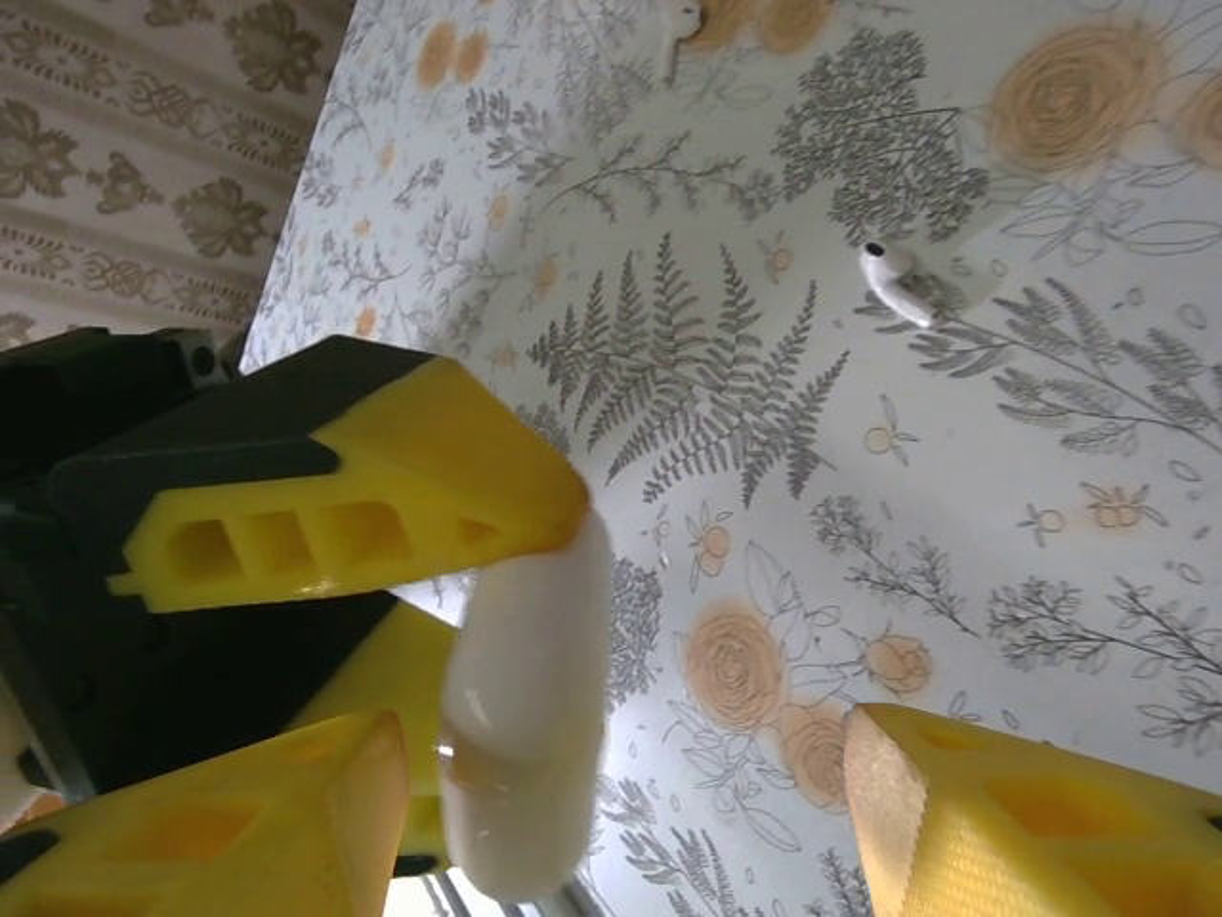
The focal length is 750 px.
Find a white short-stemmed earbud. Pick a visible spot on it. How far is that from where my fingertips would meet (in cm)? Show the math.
Where the fingertips would meet: pixel (626, 742), depth ~ 9.3 cm
White short-stemmed earbud: pixel (888, 262), depth ~ 21.6 cm
Ahead = object depth - fingertip depth = 21.6 - 9.3 = 12.3 cm
Right of the fingertips ~ 7.8 cm
Down from the fingertips ~ -9.2 cm
Distance = sqrt(ahead**2 + right**2 + down**2) = sqrt(12.3**2 + 7.8**2 + (-9.2)**2) = 17.2 cm
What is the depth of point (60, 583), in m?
0.111
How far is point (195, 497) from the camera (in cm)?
10.2
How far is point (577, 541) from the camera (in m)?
0.111
